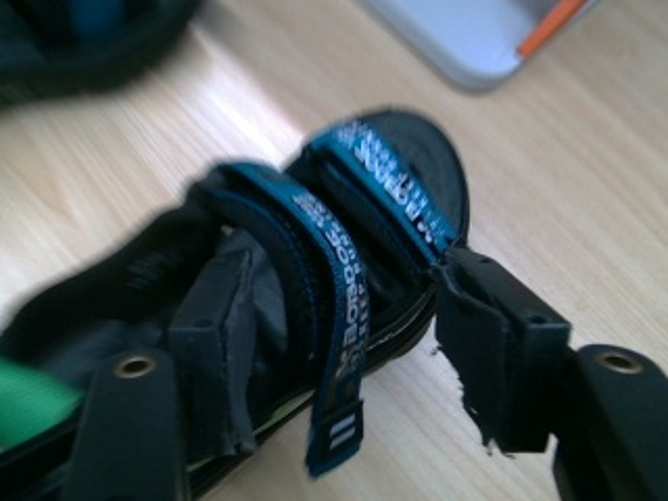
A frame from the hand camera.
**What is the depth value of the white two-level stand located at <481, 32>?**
~24.7 cm

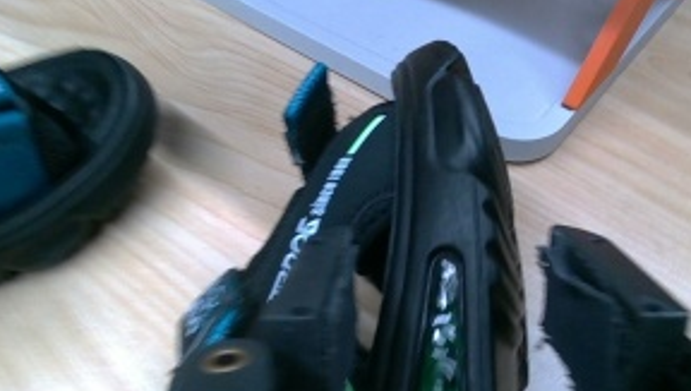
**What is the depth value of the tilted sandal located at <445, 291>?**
~8.8 cm

